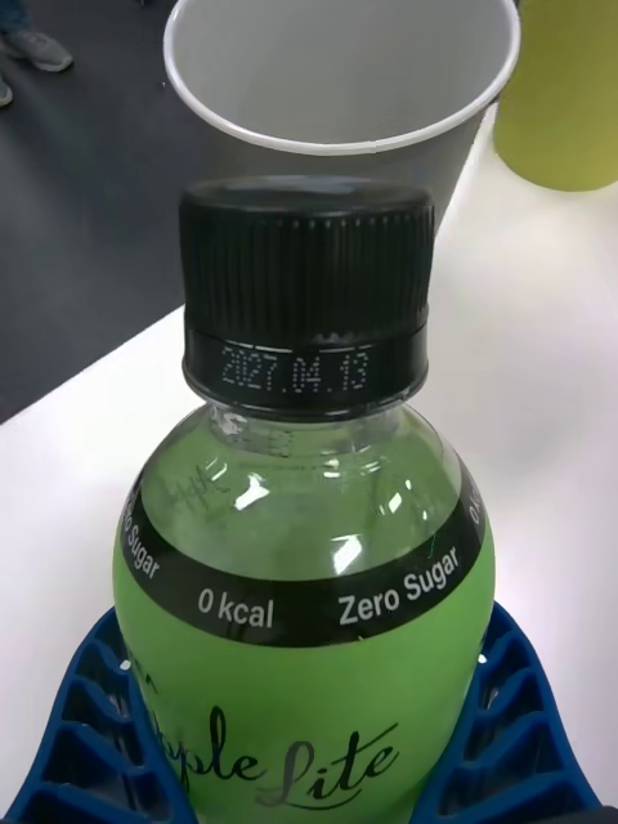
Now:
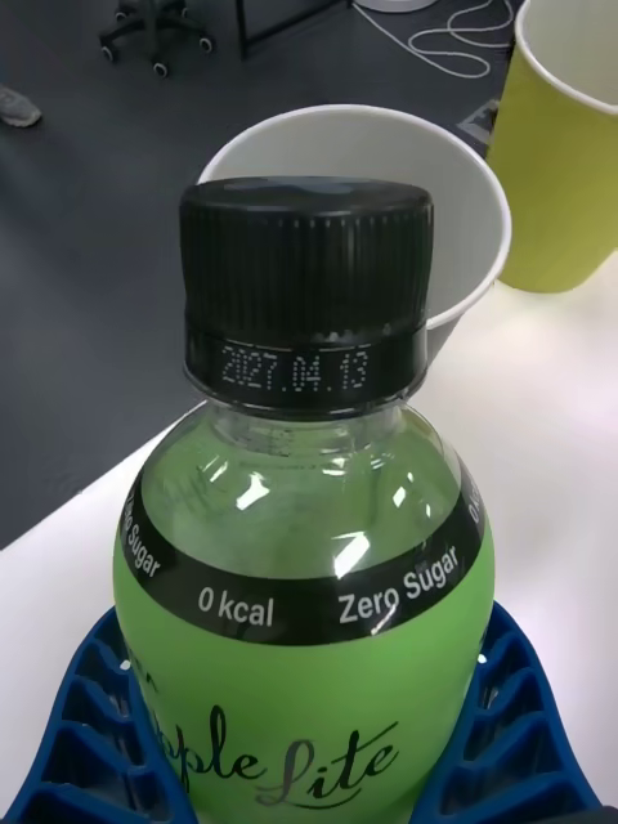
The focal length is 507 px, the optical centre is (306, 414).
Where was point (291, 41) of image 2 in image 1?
out of view
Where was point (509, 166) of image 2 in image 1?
[534, 27]
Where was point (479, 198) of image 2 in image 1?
[486, 25]
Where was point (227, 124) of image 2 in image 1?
hidden
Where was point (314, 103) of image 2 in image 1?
hidden
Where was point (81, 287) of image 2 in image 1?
[108, 231]
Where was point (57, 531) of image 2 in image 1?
[44, 413]
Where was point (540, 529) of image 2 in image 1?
[548, 431]
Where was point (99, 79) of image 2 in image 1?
[131, 22]
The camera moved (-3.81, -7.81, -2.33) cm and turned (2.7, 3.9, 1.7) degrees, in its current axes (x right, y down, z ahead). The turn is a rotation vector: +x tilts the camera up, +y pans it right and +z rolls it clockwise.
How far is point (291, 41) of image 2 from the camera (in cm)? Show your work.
Same point in image 1: out of view, so can't triangulate
Depth ≈ 211.1 cm
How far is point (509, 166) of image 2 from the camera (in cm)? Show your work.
Same point in image 1: (534, 27)
Lens distortion: small
Without the rotation = (534, 27) rotated by (-2.7, -3.9, -1.7) degrees = (476, 67)
Disparity in y = 67 − 166 = -99 px
Pixels from centre = 67 − 414 = -347 px
Depth = (focal length × move down − pixels from centre × move ahead) / disparity = (507 × (-7.81) − (-347) × (-2.33)) / (-99) = (-3959.67 − 808.51) / (-99) = -4768.18 / (-99) = 48.2 cm
